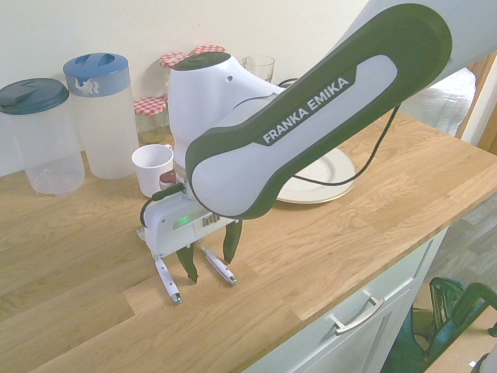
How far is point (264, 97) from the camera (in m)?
0.43
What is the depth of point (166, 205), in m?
0.51
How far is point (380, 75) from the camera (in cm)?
28.0
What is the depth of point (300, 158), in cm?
32.9
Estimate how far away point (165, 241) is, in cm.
53.0
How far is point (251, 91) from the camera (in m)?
0.43
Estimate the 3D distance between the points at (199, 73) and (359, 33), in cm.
18.7
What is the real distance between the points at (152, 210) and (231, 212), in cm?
16.4
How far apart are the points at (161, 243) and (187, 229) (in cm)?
4.2
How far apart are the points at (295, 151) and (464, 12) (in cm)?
14.8
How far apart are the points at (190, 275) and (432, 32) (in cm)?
46.3
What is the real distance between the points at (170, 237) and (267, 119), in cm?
26.3
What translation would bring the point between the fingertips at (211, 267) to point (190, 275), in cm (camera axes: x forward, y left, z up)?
-4.2, 3.2, -0.3
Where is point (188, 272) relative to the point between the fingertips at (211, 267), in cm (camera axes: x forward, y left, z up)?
-4.7, 3.5, 0.3
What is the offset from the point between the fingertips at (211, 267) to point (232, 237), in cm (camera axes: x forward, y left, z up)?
-2.1, -3.4, 5.3
